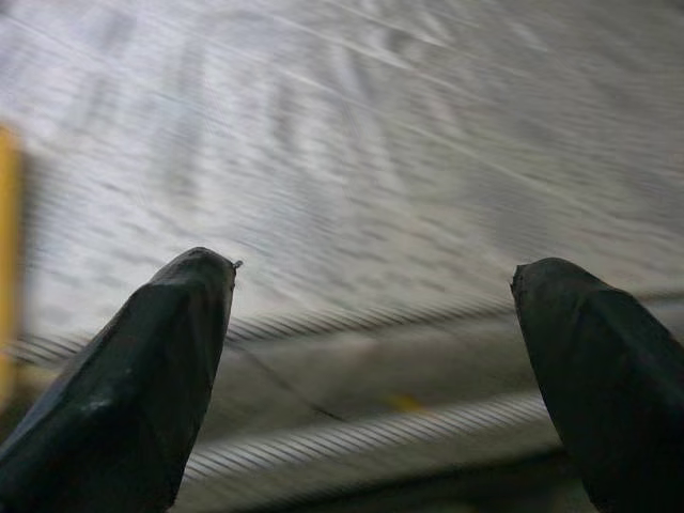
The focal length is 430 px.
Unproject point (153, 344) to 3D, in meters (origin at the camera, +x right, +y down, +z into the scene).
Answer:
(-0.028, 0.013, 0.062)

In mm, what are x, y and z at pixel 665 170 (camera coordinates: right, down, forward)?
(274, -71, 372)

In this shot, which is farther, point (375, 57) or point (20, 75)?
point (375, 57)

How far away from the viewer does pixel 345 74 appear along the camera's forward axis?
40.1 centimetres

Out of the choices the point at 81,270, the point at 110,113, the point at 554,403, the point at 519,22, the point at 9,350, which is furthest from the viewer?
the point at 519,22

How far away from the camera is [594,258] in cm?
27.8

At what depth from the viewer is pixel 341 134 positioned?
33.1cm

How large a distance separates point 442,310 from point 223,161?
17.2cm

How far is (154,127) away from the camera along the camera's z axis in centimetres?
30.5

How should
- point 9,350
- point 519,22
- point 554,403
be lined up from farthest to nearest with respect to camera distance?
1. point 519,22
2. point 9,350
3. point 554,403

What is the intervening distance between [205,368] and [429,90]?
1.242 feet

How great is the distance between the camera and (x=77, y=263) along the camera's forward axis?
21.8 centimetres

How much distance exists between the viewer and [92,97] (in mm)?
320

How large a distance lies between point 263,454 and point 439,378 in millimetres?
99

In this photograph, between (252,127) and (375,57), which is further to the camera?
(375,57)

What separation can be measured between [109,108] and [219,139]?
0.09m

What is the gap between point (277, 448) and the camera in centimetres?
22.2

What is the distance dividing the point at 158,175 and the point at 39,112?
0.11 metres

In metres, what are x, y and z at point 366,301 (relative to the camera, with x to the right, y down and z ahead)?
(0.011, 0.026, 0.226)

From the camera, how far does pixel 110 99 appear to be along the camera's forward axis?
321 millimetres

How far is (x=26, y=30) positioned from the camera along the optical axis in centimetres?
37.3

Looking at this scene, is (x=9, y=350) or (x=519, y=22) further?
(x=519, y=22)

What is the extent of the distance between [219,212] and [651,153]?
380 millimetres
